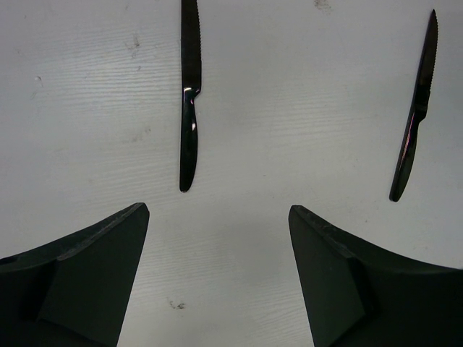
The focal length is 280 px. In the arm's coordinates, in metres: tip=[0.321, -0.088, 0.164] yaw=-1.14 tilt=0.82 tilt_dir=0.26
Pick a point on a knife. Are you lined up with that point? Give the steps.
Knife: at (418, 110)
Going straight down, the gripper lands at: (198, 183)
Offset right in the image ≈ 0.251 m
Offset up in the image ≈ 0.083 m
Image right, in the arm's axes = (cos(yaw), sin(yaw)) = (cos(-1.14), sin(-1.14)) = (0.418, -0.909)
Image up, in the arm's axes = (-sin(yaw), cos(yaw)) = (0.909, 0.418)
Move = offset right * image right + offset up * image up = 0.251 * (0.418, -0.909) + 0.083 * (0.909, 0.418) = (0.180, -0.193) m
Goal = tip + move = (0.321, -0.088) + (0.180, -0.193) = (0.501, -0.281) m
Length of the move = sqrt(0.180^2 + (-0.193)^2) = 0.264 m
Lined up (within 0.02 m)? 0.264 >= 0.02, so no
